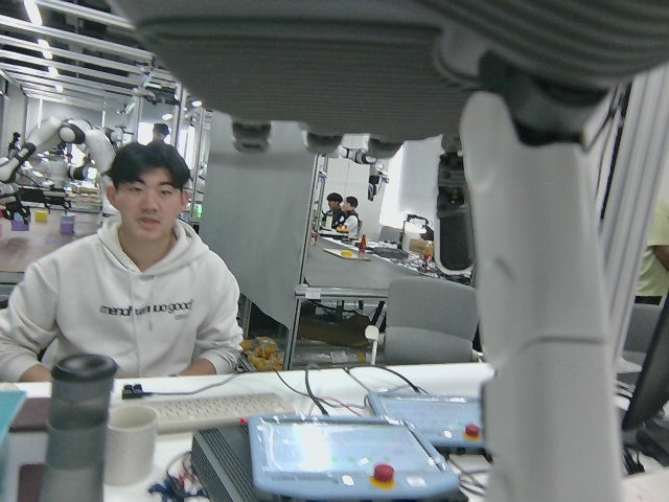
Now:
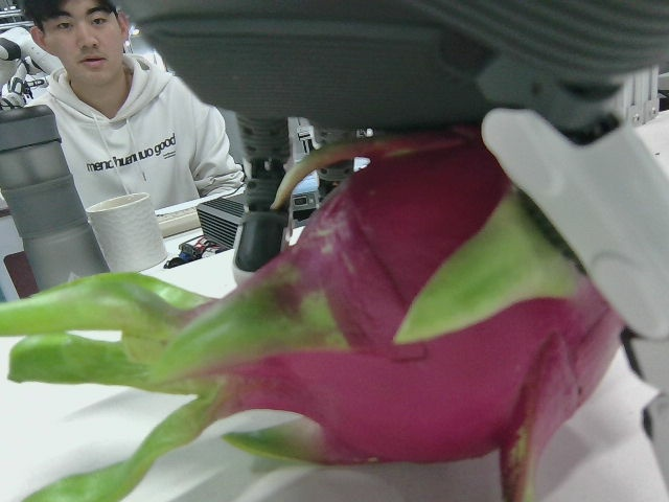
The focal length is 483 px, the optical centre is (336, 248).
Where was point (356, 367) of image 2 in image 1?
out of view
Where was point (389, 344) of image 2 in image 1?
out of view
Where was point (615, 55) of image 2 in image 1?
on the gripper
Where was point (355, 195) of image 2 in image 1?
out of view
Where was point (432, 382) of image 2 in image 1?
out of view
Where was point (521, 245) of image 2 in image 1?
out of view
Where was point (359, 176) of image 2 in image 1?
out of view
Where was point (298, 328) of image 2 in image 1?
out of view
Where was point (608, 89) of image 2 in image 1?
on the gripper
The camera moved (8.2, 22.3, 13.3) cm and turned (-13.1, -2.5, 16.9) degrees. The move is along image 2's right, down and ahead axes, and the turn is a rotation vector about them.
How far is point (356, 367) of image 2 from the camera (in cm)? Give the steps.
In image 1: out of view, so can't triangulate
Estimated depth ≈ 10.6 cm
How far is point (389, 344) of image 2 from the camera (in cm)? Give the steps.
In image 1: out of view, so can't triangulate
Estimated depth ≈ 10.1 cm
